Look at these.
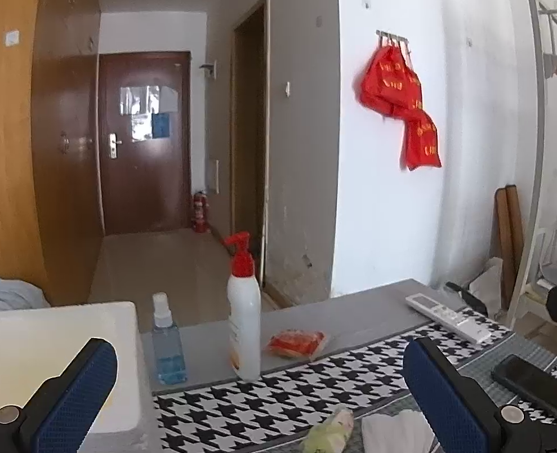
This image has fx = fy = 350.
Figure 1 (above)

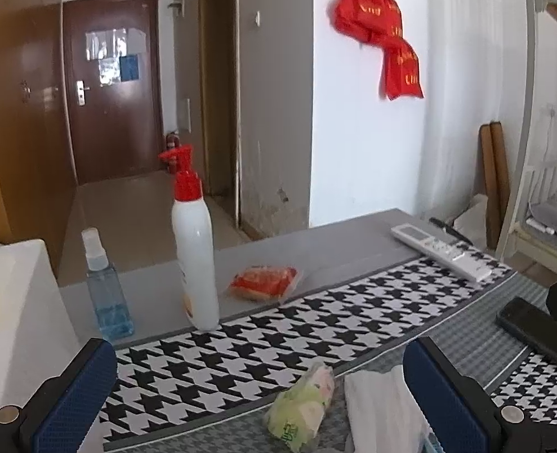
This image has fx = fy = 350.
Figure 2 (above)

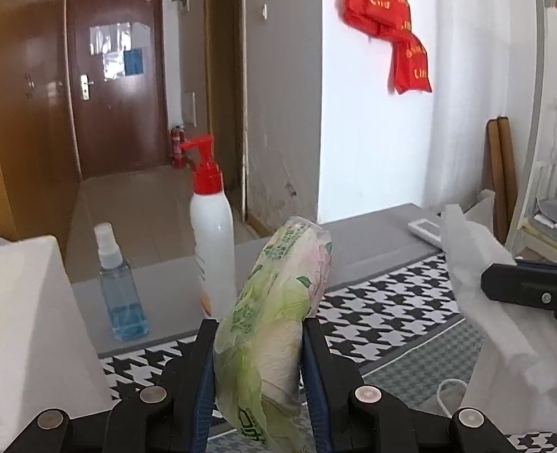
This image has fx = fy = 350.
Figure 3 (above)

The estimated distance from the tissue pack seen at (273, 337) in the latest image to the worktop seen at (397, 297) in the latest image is 1.1 ft.
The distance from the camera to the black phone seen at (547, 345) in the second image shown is 1.0 ft.
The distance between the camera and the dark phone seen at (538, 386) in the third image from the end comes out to 1.2 ft.
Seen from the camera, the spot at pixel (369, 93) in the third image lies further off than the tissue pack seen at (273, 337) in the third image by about 4.3 ft.
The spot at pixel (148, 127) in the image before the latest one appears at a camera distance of 11.2 ft.
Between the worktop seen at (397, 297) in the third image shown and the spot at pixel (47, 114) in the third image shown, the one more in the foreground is the worktop seen at (397, 297) in the third image shown.
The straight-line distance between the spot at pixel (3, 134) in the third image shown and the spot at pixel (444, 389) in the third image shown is 4.8 ft.
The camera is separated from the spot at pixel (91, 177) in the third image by 10.8 ft.
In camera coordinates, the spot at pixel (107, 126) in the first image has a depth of 10.7 ft.
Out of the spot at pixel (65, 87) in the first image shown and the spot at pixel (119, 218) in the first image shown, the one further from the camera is the spot at pixel (119, 218) in the first image shown.
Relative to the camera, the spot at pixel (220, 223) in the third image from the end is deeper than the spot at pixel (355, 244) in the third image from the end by 5.6 ft.
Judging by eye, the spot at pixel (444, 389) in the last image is 0.9 ft from the camera.
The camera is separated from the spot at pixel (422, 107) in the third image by 5.1 ft.
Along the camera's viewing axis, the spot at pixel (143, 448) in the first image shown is 0.5 ft out.
